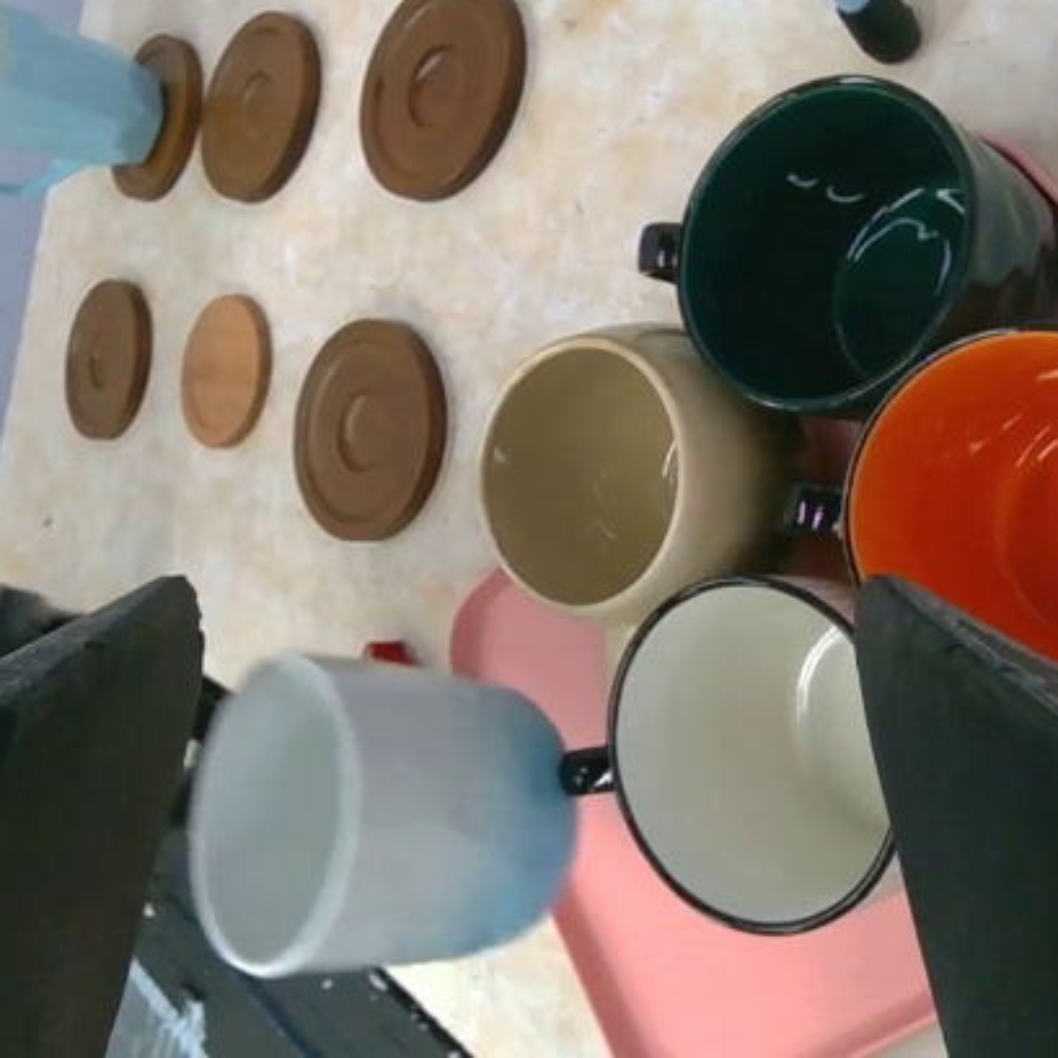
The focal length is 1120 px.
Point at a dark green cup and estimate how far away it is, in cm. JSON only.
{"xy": [842, 244], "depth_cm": 36.4}
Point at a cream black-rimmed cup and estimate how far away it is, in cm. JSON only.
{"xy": [756, 751], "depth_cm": 30.5}
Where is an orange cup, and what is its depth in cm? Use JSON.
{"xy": [1046, 500], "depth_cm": 31.5}
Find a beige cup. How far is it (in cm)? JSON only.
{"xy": [614, 472], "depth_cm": 38.1}
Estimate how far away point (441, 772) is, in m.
0.309
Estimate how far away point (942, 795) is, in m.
0.117
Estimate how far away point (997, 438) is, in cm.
29.9
